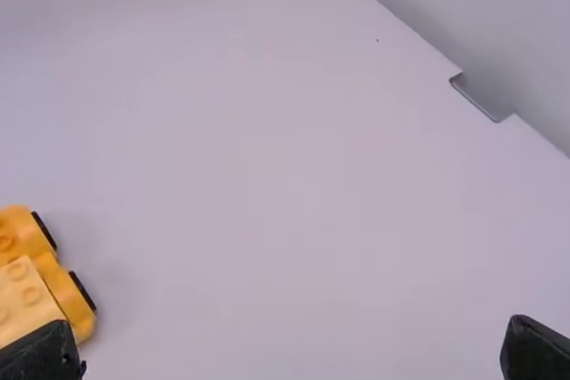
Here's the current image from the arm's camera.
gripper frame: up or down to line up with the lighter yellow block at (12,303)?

down

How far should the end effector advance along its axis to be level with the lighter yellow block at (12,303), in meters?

0.093

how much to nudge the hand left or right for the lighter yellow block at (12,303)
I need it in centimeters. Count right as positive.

-13.4

